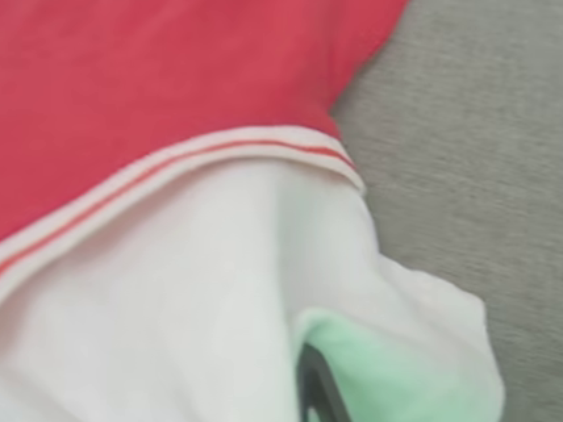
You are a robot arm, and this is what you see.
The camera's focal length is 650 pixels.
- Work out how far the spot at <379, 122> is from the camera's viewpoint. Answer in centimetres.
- 22.7 centimeters.
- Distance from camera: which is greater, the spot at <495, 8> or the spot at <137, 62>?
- The spot at <495, 8>.
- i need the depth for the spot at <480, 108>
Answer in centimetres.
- 23.1 centimeters.
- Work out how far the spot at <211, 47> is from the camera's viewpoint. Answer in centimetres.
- 22.0 centimeters.
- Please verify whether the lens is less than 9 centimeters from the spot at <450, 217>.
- No.
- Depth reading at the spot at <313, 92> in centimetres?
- 21.7 centimeters.
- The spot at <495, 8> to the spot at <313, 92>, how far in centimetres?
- 10.1 centimeters.
